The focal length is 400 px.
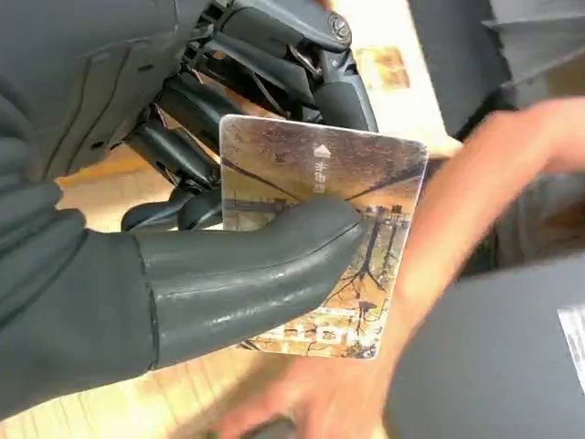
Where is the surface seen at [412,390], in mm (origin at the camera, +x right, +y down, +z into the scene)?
(99, 142, 312)

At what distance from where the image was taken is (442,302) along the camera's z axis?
0.958ft

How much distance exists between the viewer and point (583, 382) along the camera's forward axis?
0.812 feet

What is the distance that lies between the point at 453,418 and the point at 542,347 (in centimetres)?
9.2

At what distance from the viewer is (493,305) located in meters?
0.27

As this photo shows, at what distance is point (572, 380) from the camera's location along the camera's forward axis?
25.1cm

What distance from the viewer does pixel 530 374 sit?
0.26 meters

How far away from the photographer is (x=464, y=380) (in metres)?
0.29

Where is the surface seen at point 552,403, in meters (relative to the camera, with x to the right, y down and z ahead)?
(0.187, 0.133, 0.259)

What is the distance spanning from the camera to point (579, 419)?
0.824ft

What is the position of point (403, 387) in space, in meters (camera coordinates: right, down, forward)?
(0.092, 0.140, 0.316)

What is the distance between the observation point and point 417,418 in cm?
31.3

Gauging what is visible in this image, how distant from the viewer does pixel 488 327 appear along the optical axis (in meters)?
0.28
